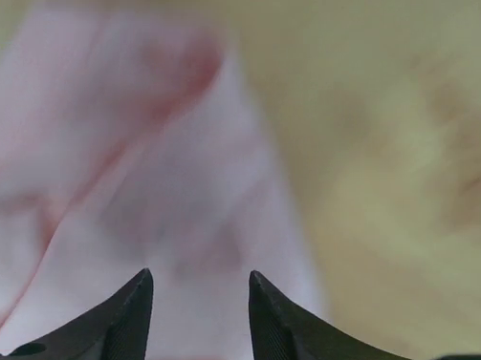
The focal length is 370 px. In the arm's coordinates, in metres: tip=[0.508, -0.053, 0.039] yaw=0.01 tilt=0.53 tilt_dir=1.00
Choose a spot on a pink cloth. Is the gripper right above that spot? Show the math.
Pink cloth: at (81, 170)
Spot straight below the gripper: (183, 252)
Offset right in the image ≈ -0.040 m
Offset up in the image ≈ 0.042 m
Image right, in the arm's axes = (cos(yaw), sin(yaw)) = (cos(0.01), sin(0.01)) = (1.000, 0.010)
Image up, in the arm's axes = (-sin(yaw), cos(yaw)) = (-0.010, 1.000)
Move = offset right × image right + offset up × image up = -0.040 × (1.000, 0.010) + 0.042 × (-0.010, 1.000) = (-0.040, 0.042) m
Goal = tip + move = (0.508, -0.053) + (-0.040, 0.042) = (0.468, -0.011) m
Distance to move = √((-0.040)² + 0.042²) = 0.058 m
Lined up (within 0.02 m)? 0.058 ≥ 0.02, so no
